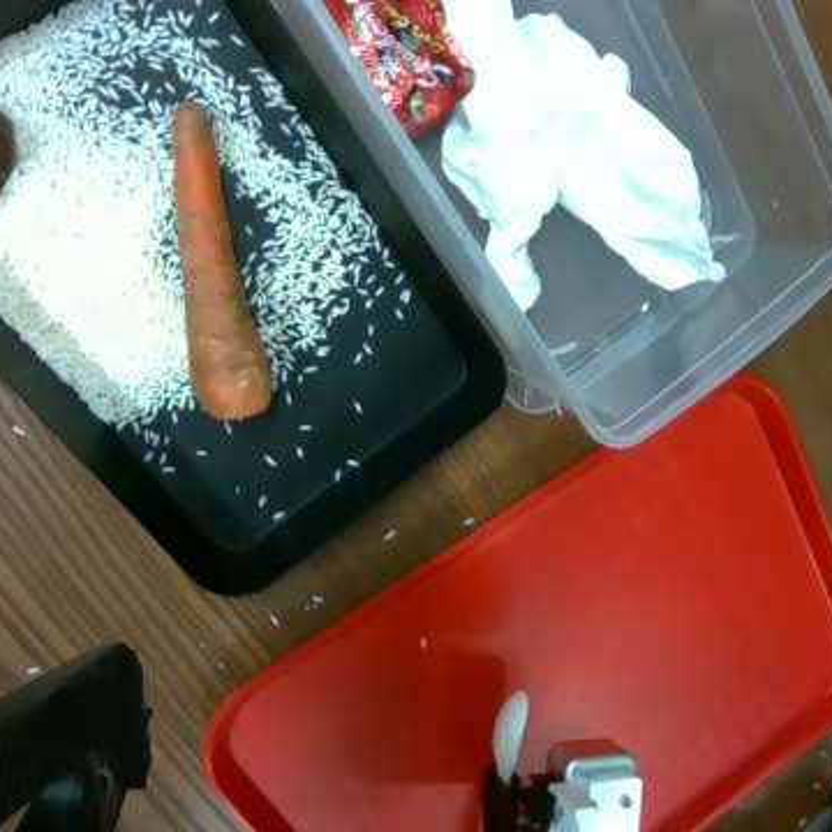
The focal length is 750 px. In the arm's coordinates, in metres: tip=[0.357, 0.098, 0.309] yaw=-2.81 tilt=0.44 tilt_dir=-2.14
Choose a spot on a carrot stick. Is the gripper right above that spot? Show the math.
Carrot stick: pixel (229, 377)
Spot straight below the gripper: (301, 373)
Error right in the picture ≈ -0.035 m
Error up in the picture ≈ 0.004 m
Picture right, in the arm's axes = (cos(yaw), sin(yaw)) = (cos(-2.81), sin(-2.81)) = (-0.946, -0.326)
Picture up, in the arm's axes = (-sin(yaw), cos(yaw)) = (0.326, -0.946)
Move = error right × picture right + error up × picture up = -0.035 × (-0.946, -0.326) + 0.004 × (0.326, -0.946) = (0.034, 0.008) m
Goal = tip + move = (0.357, 0.098) + (0.034, 0.008) = (0.391, 0.106) m
Distance to move = √(0.034² + 0.008²) = 0.035 m
Lined up (within 0.02 m)? 0.035 ≥ 0.02, so no
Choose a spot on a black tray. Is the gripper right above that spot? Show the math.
Black tray: pixel (236, 553)
Spot straight below the gripper: (301, 373)
Error right in the picture ≈ -0.038 m
Error up in the picture ≈ -0.094 m
Picture right, in the arm's axes = (cos(yaw), sin(yaw)) = (cos(-2.81), sin(-2.81)) = (-0.946, -0.326)
Picture up, in the arm's axes = (-sin(yaw), cos(yaw)) = (0.326, -0.946)
Move = error right × picture right + error up × picture up = -0.038 × (-0.946, -0.326) + (-0.094) × (0.326, -0.946) = (0.005, 0.101) m
Goal = tip + move = (0.357, 0.098) + (0.005, 0.101) = (0.362, 0.199) m
Distance to move = √(0.005² + 0.101²) = 0.101 m
Lined up (within 0.02 m)? 0.101 ≥ 0.02, so no
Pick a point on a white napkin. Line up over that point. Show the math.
White napkin: pixel (553, 139)
Spot straight below the gripper: (301, 373)
Error right in the picture ≈ 0.123 m
Error up in the picture ≈ 0.118 m
Picture right, in the arm's axes = (cos(yaw), sin(yaw)) = (cos(-2.81), sin(-2.81)) = (-0.946, -0.326)
Picture up, in the arm's axes = (-sin(yaw), cos(yaw)) = (0.326, -0.946)
Move = error right × picture right + error up × picture up = 0.123 × (-0.946, -0.326) + 0.118 × (0.326, -0.946) = (-0.078, -0.152) m
Goal = tip + move = (0.357, 0.098) + (-0.078, -0.152) = (0.279, -0.054) m
Distance to move = √((-0.078)² + (-0.152)²) = 0.171 m
Lined up before the move (within 0.02 m)? 0.171 ≥ 0.02, so no
